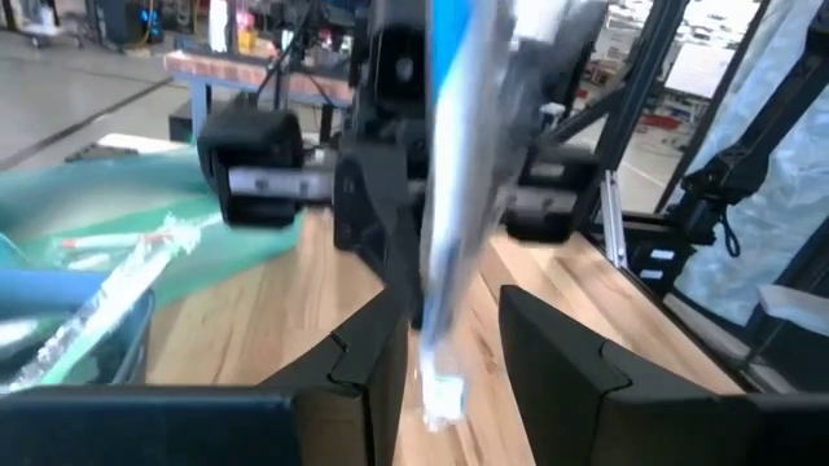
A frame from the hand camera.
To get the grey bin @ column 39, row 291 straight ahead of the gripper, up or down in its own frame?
down

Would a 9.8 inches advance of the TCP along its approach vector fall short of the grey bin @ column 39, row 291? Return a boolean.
false

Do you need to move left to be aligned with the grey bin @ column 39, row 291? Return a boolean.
true

